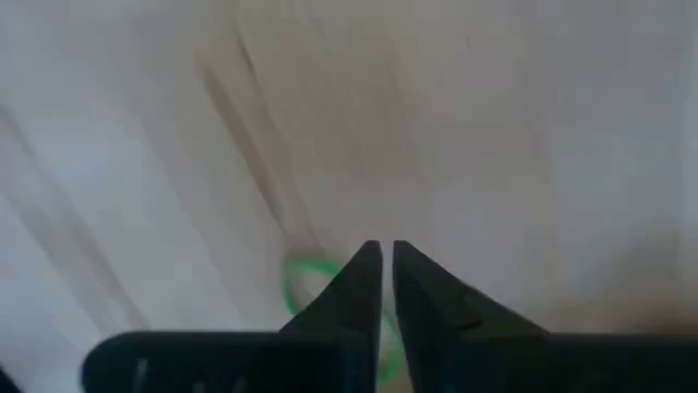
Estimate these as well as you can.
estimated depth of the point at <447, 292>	3 inches
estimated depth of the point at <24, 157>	5 inches
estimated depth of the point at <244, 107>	5 inches
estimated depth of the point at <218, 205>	6 inches
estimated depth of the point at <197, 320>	6 inches
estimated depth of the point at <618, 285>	6 inches
